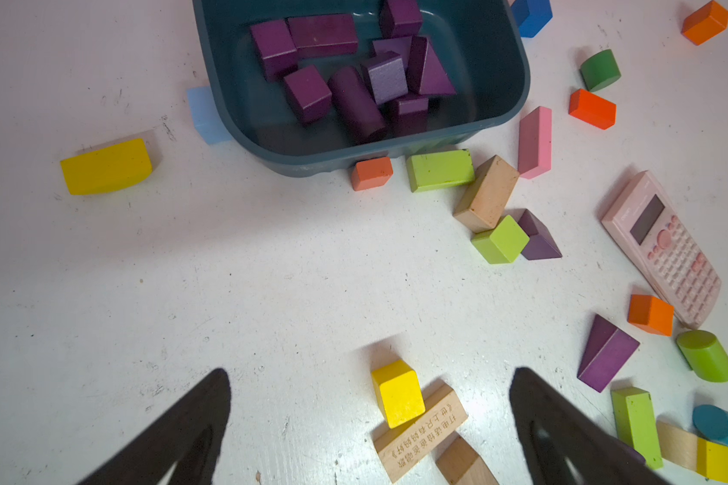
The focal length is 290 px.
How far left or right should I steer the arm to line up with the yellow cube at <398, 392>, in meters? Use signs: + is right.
0.021
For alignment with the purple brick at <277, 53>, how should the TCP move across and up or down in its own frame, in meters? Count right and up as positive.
(-0.072, 0.097)
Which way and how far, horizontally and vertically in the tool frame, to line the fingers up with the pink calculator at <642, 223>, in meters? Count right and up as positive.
(0.284, -0.049)
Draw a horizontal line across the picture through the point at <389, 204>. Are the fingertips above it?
Nope
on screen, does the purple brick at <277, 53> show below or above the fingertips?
Above
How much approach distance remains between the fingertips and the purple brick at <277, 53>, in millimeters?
199
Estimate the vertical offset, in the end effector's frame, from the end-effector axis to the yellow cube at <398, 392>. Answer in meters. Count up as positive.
-0.109
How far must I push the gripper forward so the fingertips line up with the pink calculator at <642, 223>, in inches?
8.1
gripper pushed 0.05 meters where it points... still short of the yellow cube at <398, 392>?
Yep
